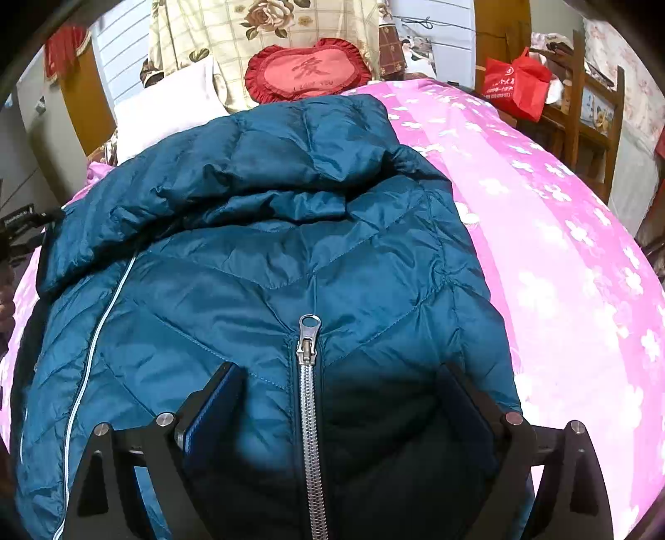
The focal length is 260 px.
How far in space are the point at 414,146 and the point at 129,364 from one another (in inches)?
15.08

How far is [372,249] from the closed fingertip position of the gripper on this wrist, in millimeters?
67

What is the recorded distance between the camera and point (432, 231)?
0.142m

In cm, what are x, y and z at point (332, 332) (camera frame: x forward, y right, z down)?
(12.2, -0.1, 1.8)

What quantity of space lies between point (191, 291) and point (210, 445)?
0.103 m

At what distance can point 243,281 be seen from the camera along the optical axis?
0.147 metres

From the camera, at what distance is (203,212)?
0.558 feet

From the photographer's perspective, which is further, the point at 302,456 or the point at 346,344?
the point at 346,344

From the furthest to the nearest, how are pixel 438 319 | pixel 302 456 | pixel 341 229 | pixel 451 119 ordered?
pixel 451 119
pixel 341 229
pixel 438 319
pixel 302 456

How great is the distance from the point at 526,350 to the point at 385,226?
0.118m

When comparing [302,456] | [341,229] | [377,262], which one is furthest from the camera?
[341,229]

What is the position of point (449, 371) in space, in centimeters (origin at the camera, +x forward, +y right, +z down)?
(9.5, 4.7, 3.2)

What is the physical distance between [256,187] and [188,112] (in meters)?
0.746

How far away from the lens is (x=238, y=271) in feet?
0.499

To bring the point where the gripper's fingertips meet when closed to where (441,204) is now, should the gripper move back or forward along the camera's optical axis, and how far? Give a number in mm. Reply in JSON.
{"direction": "forward", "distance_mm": 22}

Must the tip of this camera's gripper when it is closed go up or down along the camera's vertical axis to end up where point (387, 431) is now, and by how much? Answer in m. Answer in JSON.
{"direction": "down", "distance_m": 0.022}

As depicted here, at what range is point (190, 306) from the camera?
5.43 inches

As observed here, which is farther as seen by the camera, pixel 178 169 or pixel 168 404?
pixel 178 169

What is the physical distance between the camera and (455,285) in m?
0.123

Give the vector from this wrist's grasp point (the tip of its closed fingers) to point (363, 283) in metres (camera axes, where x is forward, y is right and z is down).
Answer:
(0.003, 0.014, -0.042)

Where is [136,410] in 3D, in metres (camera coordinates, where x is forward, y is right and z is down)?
(0.102, -0.113, 0.066)

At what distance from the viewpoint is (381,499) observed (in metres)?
0.078

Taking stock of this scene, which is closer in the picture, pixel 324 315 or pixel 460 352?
pixel 460 352

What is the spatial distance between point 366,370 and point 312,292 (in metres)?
0.051

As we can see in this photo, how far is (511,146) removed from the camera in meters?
0.309

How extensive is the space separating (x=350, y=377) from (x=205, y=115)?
855mm

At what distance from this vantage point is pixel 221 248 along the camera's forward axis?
0.165 metres
